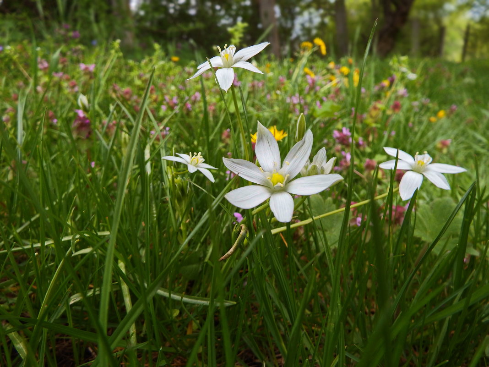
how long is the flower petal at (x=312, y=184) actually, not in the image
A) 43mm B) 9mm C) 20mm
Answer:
C
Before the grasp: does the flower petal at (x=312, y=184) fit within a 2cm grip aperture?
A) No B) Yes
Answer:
B
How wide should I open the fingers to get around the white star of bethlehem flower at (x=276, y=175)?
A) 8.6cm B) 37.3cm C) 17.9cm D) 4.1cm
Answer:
D
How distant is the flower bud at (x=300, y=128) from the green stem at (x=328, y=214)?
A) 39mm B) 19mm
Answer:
A
